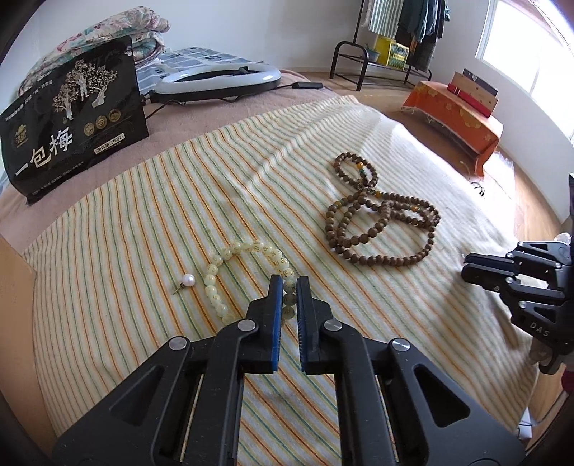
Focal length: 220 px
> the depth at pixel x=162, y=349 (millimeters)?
Around 61 mm.
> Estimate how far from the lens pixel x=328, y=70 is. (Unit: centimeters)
The camera is 171.3 cm from pixel x=328, y=70.
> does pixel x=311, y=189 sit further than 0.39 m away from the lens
Nope
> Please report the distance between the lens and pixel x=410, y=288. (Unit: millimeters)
Close to 144 mm.
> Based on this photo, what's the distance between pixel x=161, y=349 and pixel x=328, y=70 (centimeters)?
approx 229.9 cm
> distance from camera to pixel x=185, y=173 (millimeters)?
188 mm from the camera.
